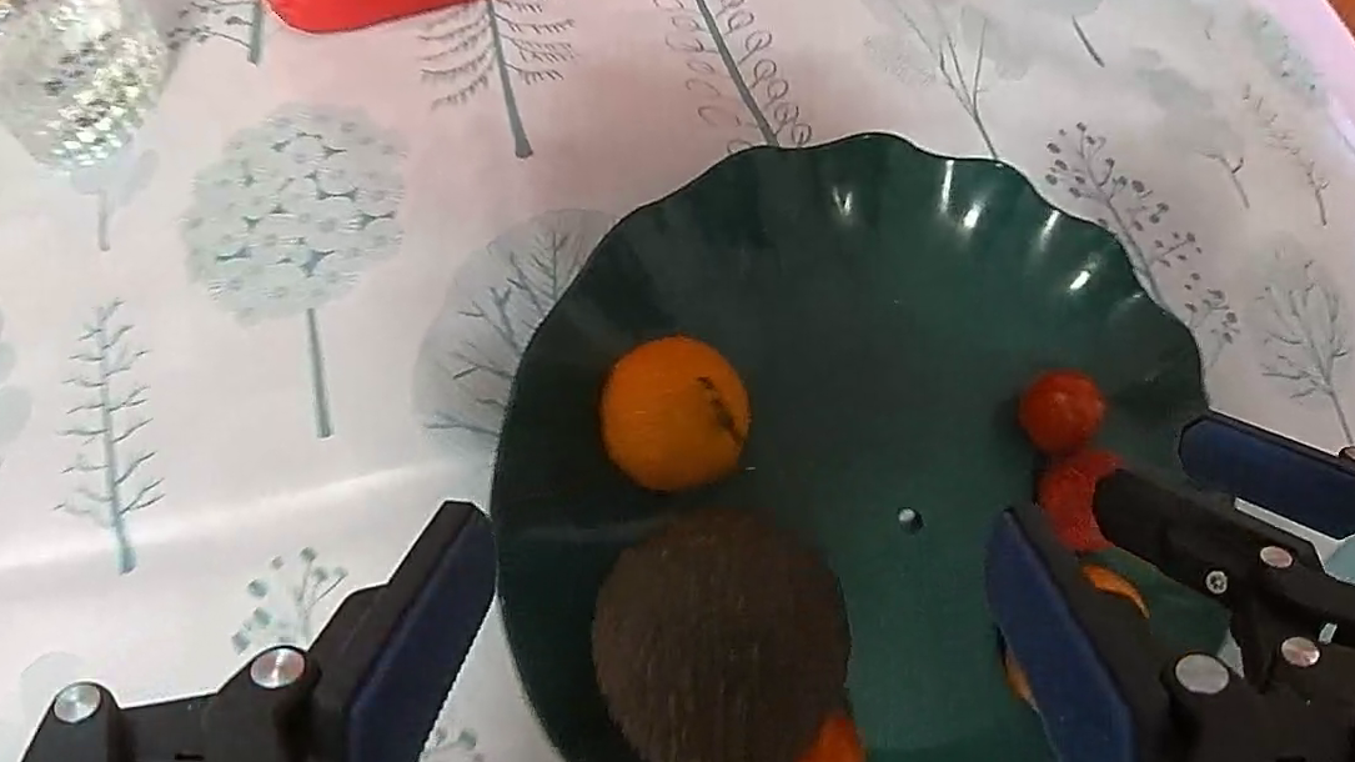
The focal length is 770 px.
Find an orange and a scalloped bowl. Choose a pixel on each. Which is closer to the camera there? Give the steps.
Orange: at (676, 401), depth ≈ 18.8 cm
Scalloped bowl: at (884, 294), depth ≈ 24.5 cm
Depths: 18.8 < 24.5
Closer: orange
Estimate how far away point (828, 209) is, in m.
0.242
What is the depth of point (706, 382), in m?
0.190
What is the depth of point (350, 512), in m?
0.199
